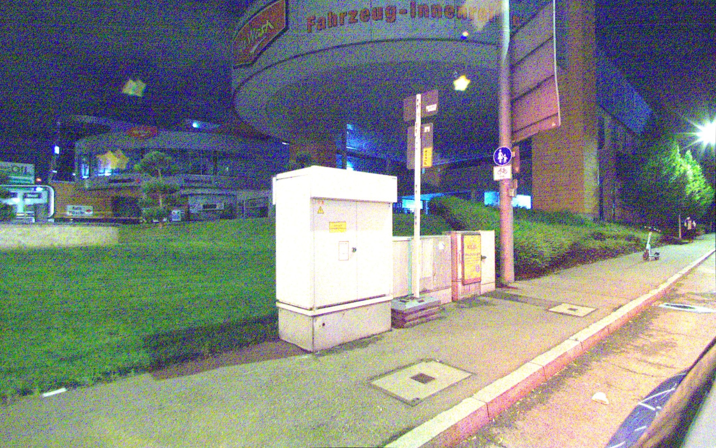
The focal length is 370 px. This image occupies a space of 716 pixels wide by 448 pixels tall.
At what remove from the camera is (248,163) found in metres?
51.5

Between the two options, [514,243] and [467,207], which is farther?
[467,207]

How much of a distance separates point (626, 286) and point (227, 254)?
8.45 meters

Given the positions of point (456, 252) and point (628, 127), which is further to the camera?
point (628, 127)

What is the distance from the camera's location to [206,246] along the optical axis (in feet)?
26.2

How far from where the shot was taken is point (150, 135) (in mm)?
47338

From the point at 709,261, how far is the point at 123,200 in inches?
2590

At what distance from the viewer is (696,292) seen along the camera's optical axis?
7799 mm

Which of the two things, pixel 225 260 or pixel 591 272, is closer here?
pixel 225 260

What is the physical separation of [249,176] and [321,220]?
6222 centimetres

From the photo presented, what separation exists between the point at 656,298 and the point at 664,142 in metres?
29.1

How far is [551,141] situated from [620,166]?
1544cm

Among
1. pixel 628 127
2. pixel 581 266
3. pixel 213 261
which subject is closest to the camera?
pixel 213 261

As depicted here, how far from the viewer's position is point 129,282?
17.2ft

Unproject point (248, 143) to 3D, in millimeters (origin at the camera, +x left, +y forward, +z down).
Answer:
(14510, 51511, -10259)

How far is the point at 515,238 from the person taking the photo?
9.27m

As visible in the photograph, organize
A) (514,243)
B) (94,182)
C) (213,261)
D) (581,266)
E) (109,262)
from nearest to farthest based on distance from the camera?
(109,262), (213,261), (514,243), (581,266), (94,182)

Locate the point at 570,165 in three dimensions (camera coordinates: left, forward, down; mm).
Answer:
(-14323, 24479, -3451)

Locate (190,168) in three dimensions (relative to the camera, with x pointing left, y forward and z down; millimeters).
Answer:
(26082, 59465, -7986)

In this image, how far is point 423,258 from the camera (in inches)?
228

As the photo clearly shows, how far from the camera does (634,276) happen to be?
357 inches

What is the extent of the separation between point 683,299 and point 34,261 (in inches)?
435

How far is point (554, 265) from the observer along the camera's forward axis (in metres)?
10.8
